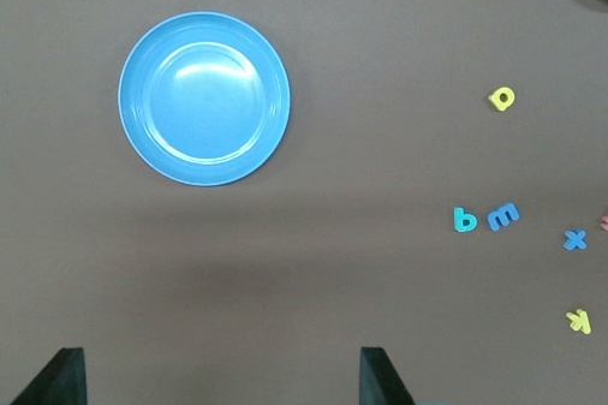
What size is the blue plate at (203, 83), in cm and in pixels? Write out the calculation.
Real span ≈ 19.8 cm
Edge pixels: (204, 12), (204, 185)
Apparent span = 185 − 12 = 173 px
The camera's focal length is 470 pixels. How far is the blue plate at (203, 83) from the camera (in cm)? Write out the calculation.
Depth = focal length × real span ÷ apparent span = 470 × 19.8 ÷ 173 = 53.8 cm
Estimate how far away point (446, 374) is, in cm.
61.6
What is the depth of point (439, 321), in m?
0.604
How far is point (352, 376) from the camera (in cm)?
61.5
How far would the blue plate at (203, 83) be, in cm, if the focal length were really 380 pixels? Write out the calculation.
Depth = focal length × real span ÷ apparent span = 380 × 19.8 ÷ 173 = 43.5 cm
